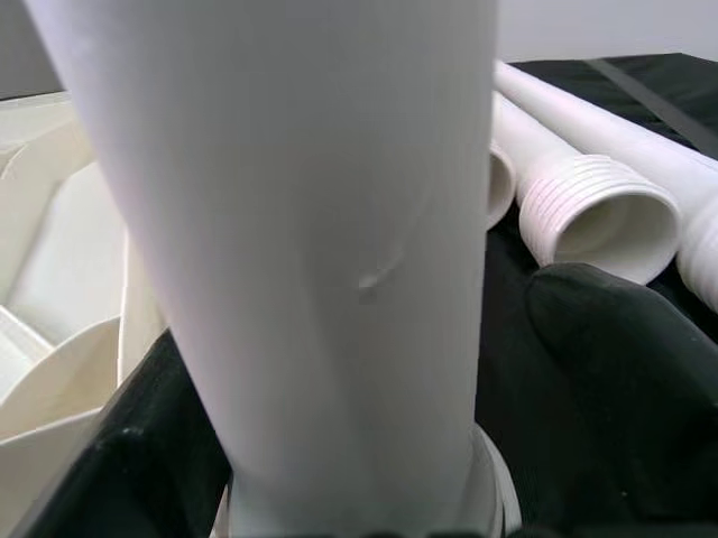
Along the camera's viewing axis, the spot at pixel column 465, row 396 is 6.4 centimetres out.
Looking through the camera, the spot at pixel column 535, row 202 is about 22.9 centimetres away.
The distance from the camera to the spot at pixel column 222, row 507 is 7.0 centimetres.
